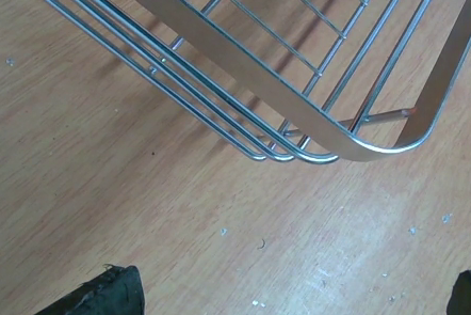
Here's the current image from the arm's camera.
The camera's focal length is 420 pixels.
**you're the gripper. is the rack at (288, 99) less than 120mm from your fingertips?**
yes

